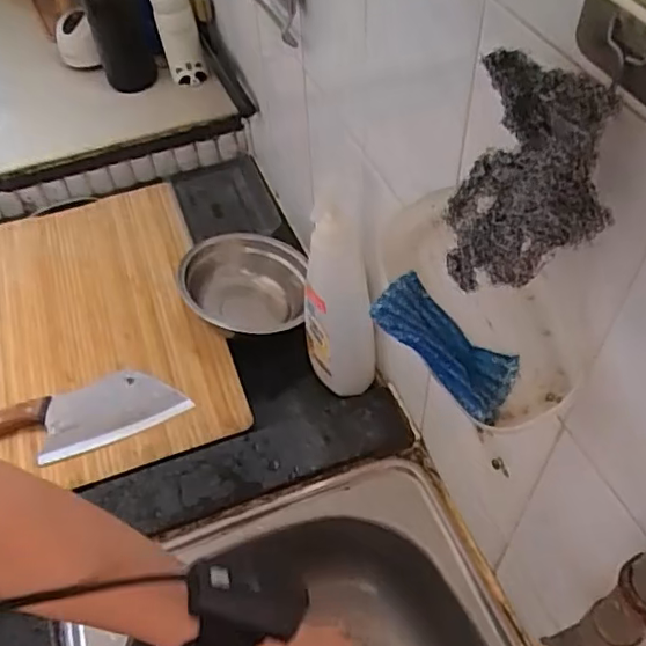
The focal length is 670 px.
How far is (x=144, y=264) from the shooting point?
34.92 inches

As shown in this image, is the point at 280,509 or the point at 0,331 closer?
the point at 280,509

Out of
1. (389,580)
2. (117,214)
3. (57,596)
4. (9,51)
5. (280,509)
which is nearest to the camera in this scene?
(57,596)

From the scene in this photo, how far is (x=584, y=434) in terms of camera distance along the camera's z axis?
0.396 metres

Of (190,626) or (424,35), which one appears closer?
(190,626)

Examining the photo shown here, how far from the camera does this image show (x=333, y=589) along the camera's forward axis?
78.7 cm

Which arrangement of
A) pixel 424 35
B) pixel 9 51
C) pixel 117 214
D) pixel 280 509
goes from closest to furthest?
1. pixel 280 509
2. pixel 424 35
3. pixel 117 214
4. pixel 9 51

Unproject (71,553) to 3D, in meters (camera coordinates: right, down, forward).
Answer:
(-0.140, 0.128, 0.370)

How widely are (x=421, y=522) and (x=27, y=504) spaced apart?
0.411 meters

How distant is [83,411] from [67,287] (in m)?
0.205

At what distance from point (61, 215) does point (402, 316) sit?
700 millimetres

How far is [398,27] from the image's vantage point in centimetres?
83.7

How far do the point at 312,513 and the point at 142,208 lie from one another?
0.516 meters

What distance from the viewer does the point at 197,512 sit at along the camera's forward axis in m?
0.658

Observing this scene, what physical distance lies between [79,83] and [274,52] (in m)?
0.324

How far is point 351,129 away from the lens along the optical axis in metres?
1.072

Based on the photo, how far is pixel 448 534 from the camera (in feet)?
2.146

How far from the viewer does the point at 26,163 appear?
3.134ft

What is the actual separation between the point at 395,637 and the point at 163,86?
835mm

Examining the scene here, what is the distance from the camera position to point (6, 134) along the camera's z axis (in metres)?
0.973

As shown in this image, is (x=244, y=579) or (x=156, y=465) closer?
(x=244, y=579)

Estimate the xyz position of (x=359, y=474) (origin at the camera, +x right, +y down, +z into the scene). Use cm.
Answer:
(3.8, 15.7, 69.5)

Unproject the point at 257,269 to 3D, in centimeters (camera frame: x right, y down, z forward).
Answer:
(-8.5, -7.0, 87.2)
